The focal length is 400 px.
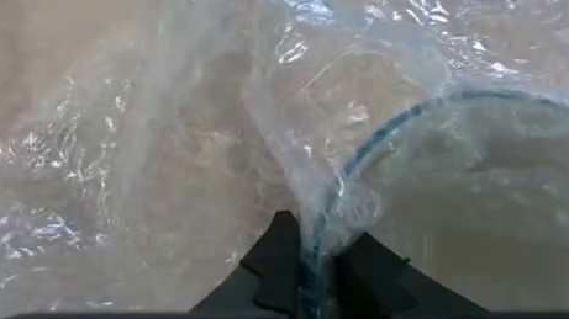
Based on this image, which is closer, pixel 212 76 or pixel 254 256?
pixel 254 256

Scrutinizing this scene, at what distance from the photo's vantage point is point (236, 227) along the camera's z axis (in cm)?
18.6

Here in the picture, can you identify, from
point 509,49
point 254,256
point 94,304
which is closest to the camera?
point 254,256

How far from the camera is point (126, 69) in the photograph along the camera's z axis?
0.626 ft

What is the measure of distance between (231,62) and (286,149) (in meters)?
0.050

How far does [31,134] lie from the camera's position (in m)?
0.184

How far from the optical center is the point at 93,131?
18.6 cm

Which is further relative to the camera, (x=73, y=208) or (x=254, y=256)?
(x=73, y=208)

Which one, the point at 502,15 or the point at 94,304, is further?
the point at 502,15

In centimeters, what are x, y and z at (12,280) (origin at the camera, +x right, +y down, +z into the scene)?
(-12.3, 5.5, 17.6)

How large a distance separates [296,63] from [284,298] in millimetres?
145

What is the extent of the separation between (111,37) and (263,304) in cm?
17.5

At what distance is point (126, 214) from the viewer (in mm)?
183

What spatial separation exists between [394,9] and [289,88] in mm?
66

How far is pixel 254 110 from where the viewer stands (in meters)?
0.191

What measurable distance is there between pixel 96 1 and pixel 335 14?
4.55 inches

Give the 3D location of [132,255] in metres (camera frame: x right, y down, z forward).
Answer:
(-0.069, 0.044, 0.180)

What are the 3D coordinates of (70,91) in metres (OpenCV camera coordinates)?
(-0.101, -0.032, 0.187)

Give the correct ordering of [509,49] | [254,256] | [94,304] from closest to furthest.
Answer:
[254,256] → [94,304] → [509,49]

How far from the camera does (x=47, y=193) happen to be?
183 millimetres

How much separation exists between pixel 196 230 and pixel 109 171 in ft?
0.163

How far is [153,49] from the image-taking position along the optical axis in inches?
7.56

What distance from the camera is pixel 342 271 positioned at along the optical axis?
82 millimetres
